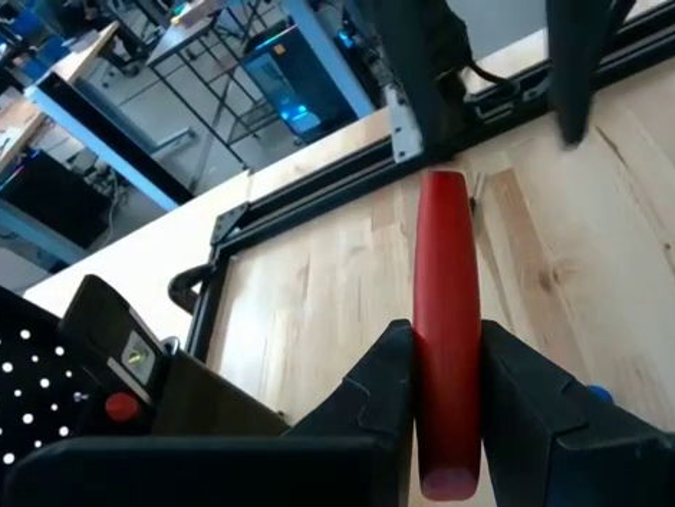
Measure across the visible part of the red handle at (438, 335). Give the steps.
Physical size ≈ 1.3 cm
Edges: (414, 335), (481, 335)
Apparent size = 481 - 414 = 67 px
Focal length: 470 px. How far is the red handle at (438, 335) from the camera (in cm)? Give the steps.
Distance = focal length · physical size / apparent size = 470 · 1.3 / 67 = 9.1 cm
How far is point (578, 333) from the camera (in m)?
0.360
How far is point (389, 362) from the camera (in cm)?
8.1
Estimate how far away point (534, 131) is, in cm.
51.7
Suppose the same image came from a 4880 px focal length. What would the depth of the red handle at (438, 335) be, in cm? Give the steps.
Distance = focal length · physical size / apparent size = 4880 · 1.3 / 67 = 94.7 cm
